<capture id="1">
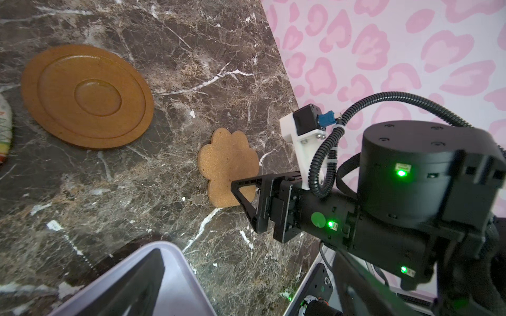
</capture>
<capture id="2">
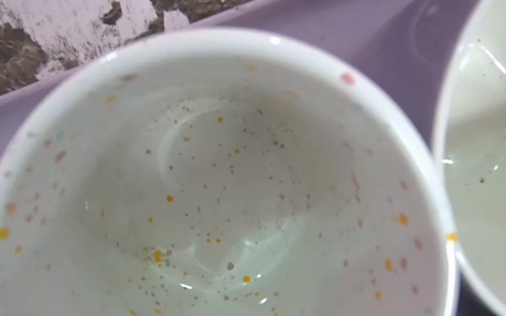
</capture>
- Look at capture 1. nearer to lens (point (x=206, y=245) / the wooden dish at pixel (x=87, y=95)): the wooden dish at pixel (x=87, y=95)
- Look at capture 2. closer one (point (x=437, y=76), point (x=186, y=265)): point (x=437, y=76)
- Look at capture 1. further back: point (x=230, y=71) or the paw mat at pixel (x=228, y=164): point (x=230, y=71)
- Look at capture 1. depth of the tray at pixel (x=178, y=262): 22 cm
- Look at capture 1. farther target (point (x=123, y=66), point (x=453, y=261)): point (x=123, y=66)
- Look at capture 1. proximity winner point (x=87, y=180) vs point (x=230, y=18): point (x=87, y=180)
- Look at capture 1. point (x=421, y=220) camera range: 12 cm
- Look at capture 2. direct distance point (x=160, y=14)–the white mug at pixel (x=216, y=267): 10 cm
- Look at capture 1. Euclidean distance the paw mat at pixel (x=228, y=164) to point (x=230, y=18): 28 cm
